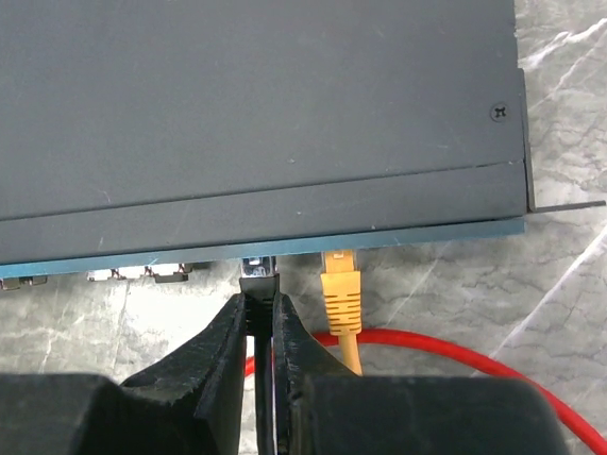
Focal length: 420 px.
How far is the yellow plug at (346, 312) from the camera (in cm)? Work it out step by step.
Real size ≈ 1.1 cm
Edges: (328, 314), (360, 311)
Size in the image = √((360 - 328)² + (314 - 311)²) = 32 px
Depth = focal length · real size / size in the image = 420 · 1.1 / 32 = 14.4 cm
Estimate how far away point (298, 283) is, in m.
0.174
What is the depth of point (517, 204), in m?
0.118
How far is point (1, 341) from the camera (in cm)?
20.1
